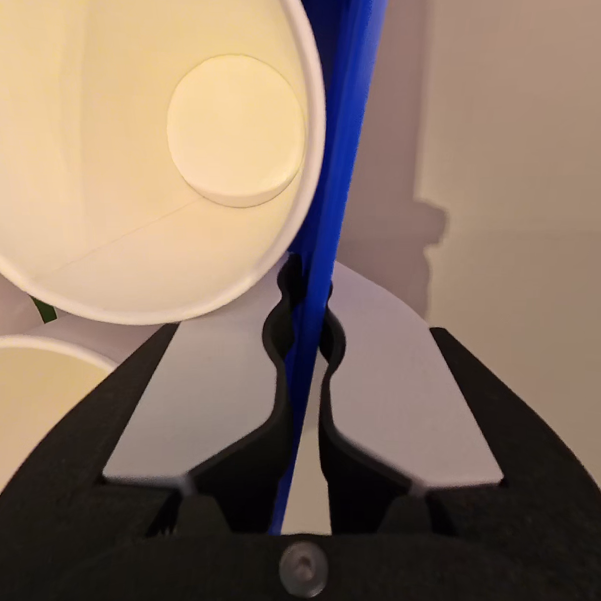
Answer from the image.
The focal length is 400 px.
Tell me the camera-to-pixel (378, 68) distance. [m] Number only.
0.167

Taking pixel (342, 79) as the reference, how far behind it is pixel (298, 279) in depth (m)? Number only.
0.038

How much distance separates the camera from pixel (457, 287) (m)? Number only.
0.198

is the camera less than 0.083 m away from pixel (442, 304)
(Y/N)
N

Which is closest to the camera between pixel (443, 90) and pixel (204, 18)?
pixel (204, 18)

